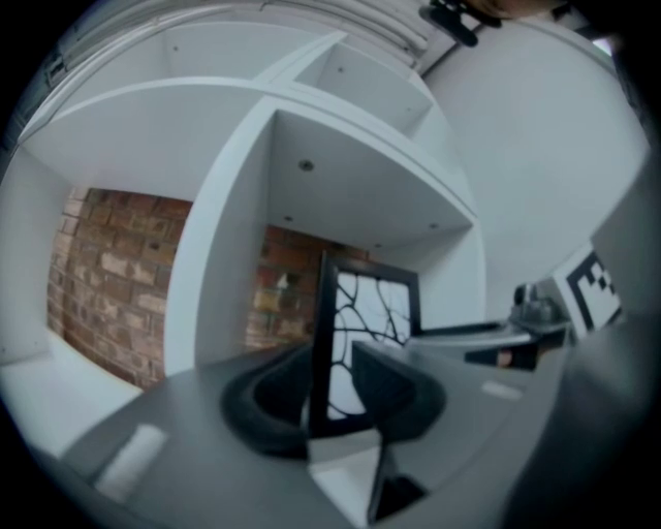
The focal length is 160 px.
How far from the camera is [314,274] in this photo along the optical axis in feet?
1.274

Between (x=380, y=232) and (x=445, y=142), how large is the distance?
22.9cm

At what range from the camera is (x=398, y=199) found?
0.519 ft

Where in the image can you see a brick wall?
[115,257]

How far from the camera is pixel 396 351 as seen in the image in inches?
2.99

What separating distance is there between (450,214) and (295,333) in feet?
1.251

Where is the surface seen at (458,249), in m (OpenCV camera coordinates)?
(0.177, -0.022, 0.185)

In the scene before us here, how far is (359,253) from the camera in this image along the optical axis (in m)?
0.443

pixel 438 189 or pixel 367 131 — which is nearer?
pixel 367 131

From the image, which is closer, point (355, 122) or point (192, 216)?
point (192, 216)

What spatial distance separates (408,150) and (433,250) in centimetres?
16.4

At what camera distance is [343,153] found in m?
0.111

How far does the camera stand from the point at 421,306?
22.5 centimetres

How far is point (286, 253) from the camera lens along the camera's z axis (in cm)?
36.7

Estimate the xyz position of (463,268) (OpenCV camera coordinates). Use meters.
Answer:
(0.177, 0.004, 0.174)

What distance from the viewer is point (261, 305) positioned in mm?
333

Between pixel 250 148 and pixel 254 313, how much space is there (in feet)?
1.111
